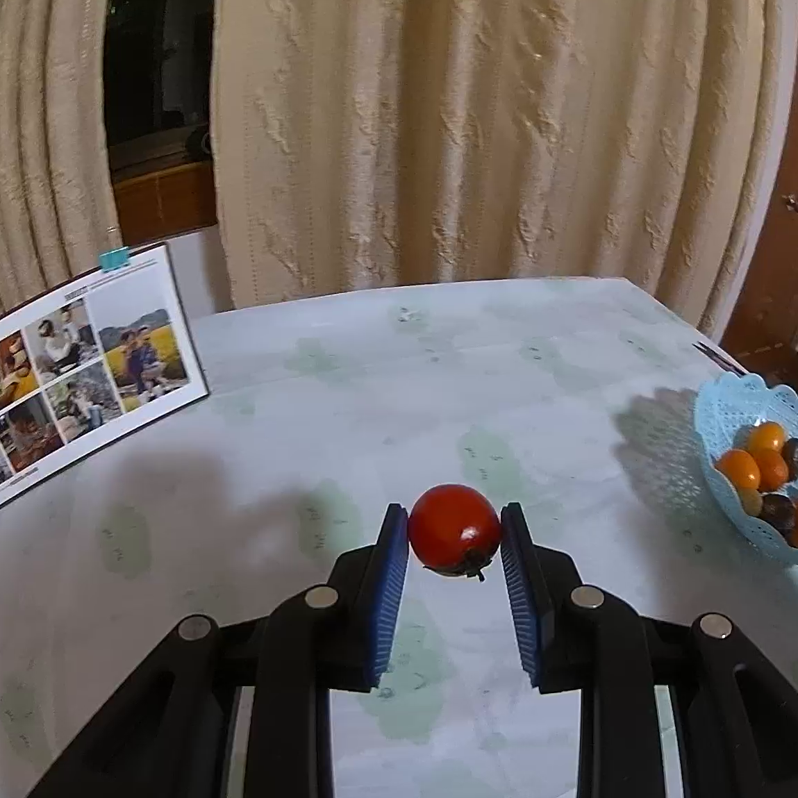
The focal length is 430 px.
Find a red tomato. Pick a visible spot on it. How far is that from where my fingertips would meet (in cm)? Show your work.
Where the fingertips would meet: at (454, 518), depth ≈ 13.1 cm
Red tomato: at (455, 530), depth ≈ 11.3 cm
Ahead = object depth − fingertip depth = 11.3 − 13.1 = -1.8 cm
Right of the fingertips ≈ 0.1 cm
Down from the fingertips ≈ -0.1 cm
Distance = √(ahead² + right² + down²) = √((-1.8)² + 0.1² + (-0.1)²) = 1.8 cm
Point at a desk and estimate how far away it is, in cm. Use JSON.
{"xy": [320, 401], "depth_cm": 34.6}
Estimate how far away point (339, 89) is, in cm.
43.3
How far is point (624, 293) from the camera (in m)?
0.58
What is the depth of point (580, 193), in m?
0.77
